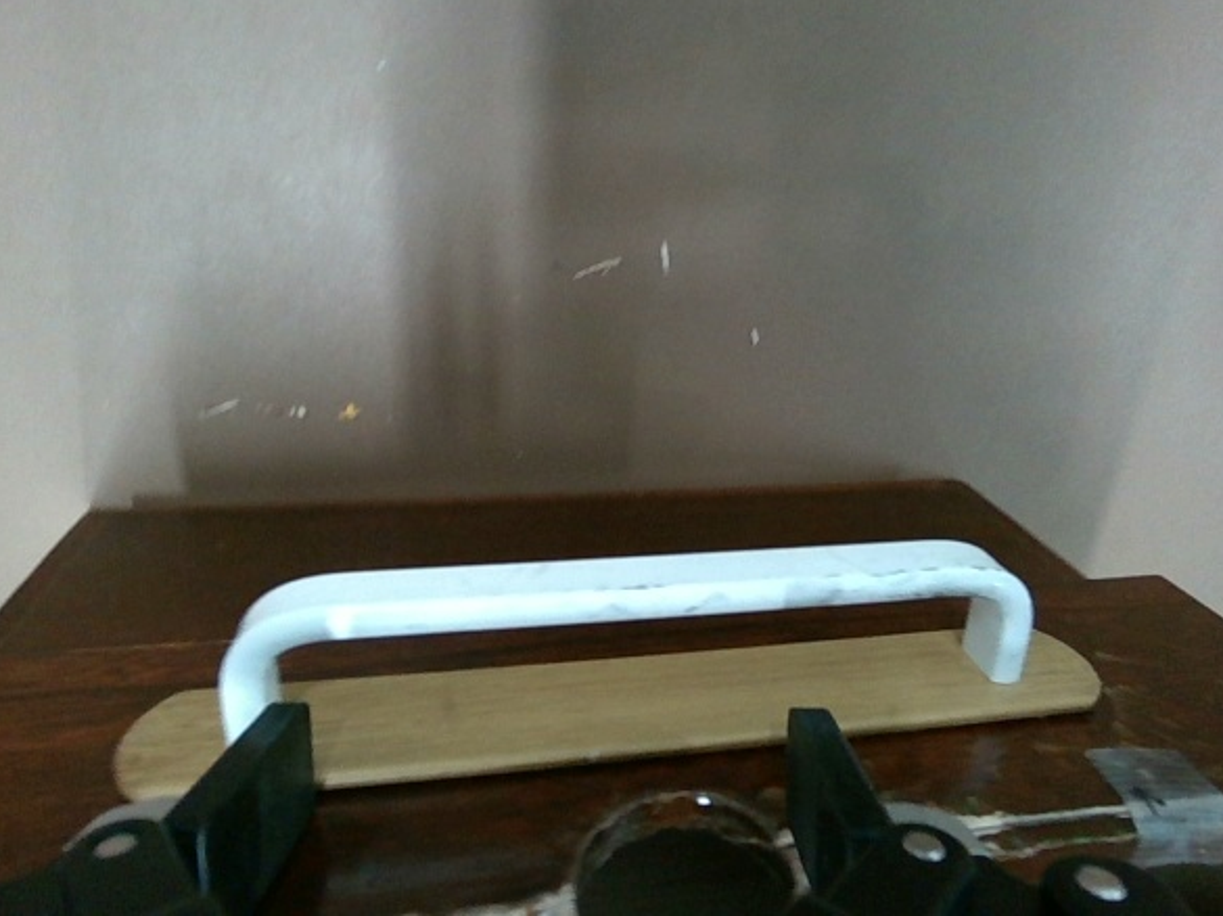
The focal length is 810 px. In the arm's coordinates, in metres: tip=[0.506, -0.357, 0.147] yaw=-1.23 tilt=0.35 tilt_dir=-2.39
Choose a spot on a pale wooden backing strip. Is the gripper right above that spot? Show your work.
Pale wooden backing strip: pixel (615, 707)
Where the gripper would land: (547, 718)
Offset right in the image ≈ 0.015 m
Offset up in the image ≈ -0.004 m
Image right, in the arm's axes = (cos(yaw), sin(yaw)) = (cos(-1.23), sin(-1.23)) = (0.334, -0.942)
Image up, in the arm's axes = (-sin(yaw), cos(yaw)) = (0.942, 0.334)
Move = offset right × image right + offset up × image up = 0.015 × (0.334, -0.942) + (-0.004) × (0.942, 0.334) = (0.001, -0.015) m
Goal = tip + move = (0.506, -0.357) + (0.001, -0.015) = (0.507, -0.372) m
Length of the move = √(0.001² + (-0.015)²) = 0.015 m
Lined up (within 0.02 m)? 0.015 < 0.02, so yes
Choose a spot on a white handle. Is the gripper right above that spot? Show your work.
White handle: pixel (615, 605)
Where the gripper would land: (547, 718)
Offset right in the image ≈ 0.014 m
Offset up in the image ≈ 0.029 m
Image right, in the arm's axes = (cos(yaw), sin(yaw)) = (cos(-1.23), sin(-1.23)) = (0.334, -0.942)
Image up, in the arm's axes = (-sin(yaw), cos(yaw)) = (0.942, 0.334)
Move = offset right × image right + offset up × image up = 0.014 × (0.334, -0.942) + 0.029 × (0.942, 0.334) = (0.032, -0.004) m
Goal = tip + move = (0.506, -0.357) + (0.032, -0.004) = (0.538, -0.361) m
Length of the move = √(0.032² + (-0.004)²) = 0.032 m
Lined up (within 0.02 m)? 0.032 ≥ 0.02, so no
